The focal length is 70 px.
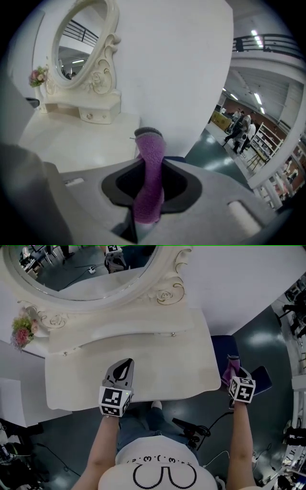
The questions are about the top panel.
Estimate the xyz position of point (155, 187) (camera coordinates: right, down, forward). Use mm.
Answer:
(3, 88, 79)

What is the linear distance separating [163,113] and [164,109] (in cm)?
2.9

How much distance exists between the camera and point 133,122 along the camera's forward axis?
36.1cm

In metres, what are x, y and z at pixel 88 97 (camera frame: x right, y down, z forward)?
(-0.377, -0.146, 0.319)

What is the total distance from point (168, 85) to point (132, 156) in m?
0.363

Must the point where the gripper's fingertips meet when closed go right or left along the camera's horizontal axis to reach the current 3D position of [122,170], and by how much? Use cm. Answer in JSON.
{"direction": "left", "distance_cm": 2.5}

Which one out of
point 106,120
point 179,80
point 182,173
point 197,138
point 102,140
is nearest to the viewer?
point 182,173

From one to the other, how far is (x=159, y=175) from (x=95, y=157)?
0.634 ft

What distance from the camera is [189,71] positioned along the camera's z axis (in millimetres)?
316

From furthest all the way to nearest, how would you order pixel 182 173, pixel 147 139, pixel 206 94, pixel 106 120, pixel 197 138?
1. pixel 197 138
2. pixel 206 94
3. pixel 106 120
4. pixel 147 139
5. pixel 182 173

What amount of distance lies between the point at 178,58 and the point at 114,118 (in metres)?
0.445

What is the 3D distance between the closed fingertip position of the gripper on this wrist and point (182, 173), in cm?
5.8

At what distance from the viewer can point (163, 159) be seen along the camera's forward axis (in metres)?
0.096

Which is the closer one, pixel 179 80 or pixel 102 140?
pixel 102 140

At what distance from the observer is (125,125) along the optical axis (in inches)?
12.81

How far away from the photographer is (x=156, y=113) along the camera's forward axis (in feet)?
1.424

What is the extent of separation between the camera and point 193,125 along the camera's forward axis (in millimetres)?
508

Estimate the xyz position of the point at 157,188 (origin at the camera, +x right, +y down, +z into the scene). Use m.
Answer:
(0.005, 0.090, 0.079)

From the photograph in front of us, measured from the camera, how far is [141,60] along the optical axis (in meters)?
0.279

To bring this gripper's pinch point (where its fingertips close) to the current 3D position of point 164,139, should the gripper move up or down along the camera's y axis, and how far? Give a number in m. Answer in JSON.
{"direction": "down", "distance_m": 0.077}

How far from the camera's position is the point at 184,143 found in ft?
1.927

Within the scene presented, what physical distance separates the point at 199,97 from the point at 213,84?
0.456ft

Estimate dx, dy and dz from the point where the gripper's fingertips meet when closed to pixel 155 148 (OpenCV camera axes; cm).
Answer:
(1.0, -1.6, -0.7)

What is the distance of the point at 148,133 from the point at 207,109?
0.543 m

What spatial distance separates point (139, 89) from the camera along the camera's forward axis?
1.180ft

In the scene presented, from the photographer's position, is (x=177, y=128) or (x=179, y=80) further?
(x=177, y=128)

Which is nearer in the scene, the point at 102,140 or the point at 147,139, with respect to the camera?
the point at 147,139
